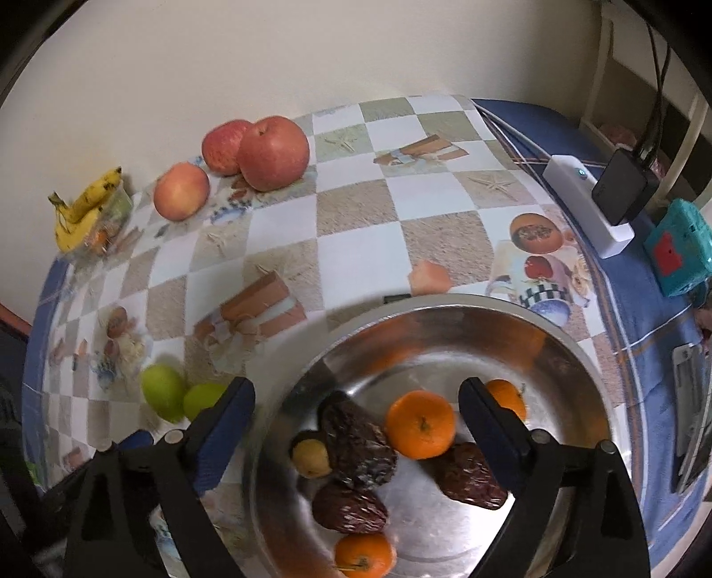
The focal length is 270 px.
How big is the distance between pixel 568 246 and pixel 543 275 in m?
0.04

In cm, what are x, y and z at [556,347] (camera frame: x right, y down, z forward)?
(12.5, 2.6, 13.5)

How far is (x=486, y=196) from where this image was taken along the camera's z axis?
207 millimetres

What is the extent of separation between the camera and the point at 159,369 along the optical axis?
0.564 feet

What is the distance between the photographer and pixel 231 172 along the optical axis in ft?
0.95

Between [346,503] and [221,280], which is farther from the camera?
[221,280]

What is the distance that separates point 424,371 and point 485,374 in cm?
4.2

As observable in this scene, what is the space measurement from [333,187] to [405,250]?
0.346ft

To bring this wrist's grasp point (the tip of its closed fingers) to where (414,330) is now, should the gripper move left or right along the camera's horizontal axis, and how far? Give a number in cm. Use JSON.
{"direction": "right", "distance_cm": 3.5}

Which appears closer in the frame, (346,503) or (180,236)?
(346,503)

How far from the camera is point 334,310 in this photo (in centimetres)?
19.6

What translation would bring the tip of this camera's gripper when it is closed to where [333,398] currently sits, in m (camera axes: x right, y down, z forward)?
(-0.015, 0.022, 0.036)

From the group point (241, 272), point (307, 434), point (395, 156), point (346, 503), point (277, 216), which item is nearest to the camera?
point (346, 503)

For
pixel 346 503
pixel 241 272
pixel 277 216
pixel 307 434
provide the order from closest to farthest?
pixel 346 503
pixel 307 434
pixel 241 272
pixel 277 216

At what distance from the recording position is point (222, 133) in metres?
0.25

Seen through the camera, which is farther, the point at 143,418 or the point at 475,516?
the point at 143,418

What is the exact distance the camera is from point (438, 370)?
169mm

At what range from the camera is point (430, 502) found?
137 millimetres

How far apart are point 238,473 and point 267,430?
6.5 centimetres

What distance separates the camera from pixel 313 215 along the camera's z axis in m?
0.23

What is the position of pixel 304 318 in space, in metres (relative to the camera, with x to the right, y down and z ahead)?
(-0.037, 0.009, 0.198)

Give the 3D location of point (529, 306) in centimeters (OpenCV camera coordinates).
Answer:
(12.9, 0.0, 17.2)

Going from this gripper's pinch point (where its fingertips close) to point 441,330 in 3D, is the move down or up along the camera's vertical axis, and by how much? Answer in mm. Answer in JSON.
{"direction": "up", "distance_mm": 21}

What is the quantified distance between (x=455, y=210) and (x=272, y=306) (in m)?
0.17

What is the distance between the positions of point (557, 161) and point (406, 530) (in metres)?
0.35

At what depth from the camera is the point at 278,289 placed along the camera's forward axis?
0.21 meters

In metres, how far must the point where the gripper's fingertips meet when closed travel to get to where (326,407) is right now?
0.05
